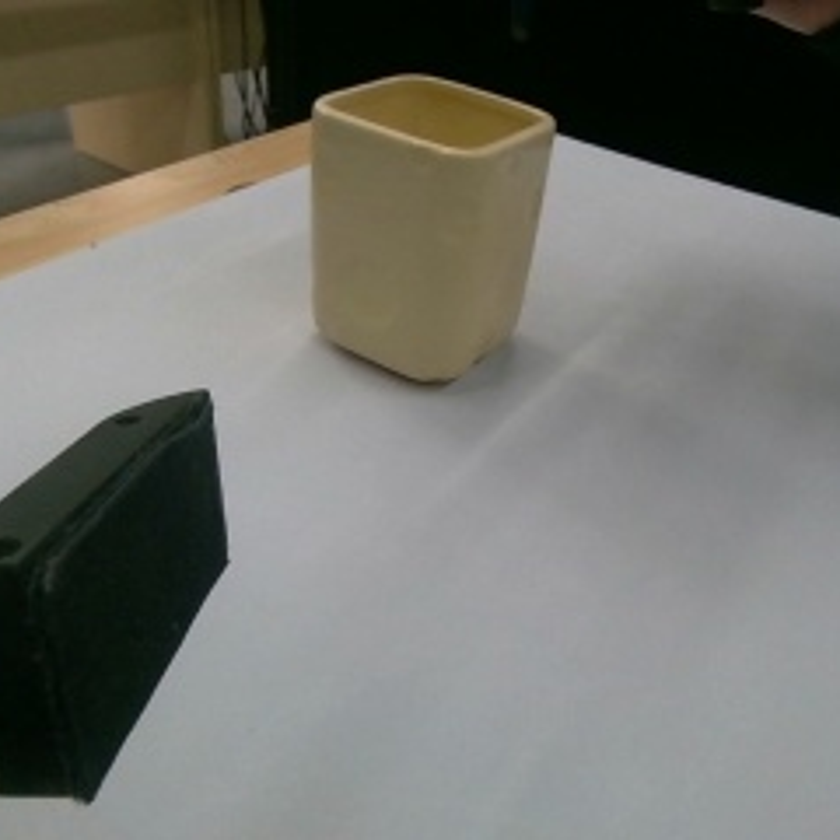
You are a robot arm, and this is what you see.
A ruler laid along the cream square cup would read about 138 mm.
The cream square cup is roughly 98 mm across.
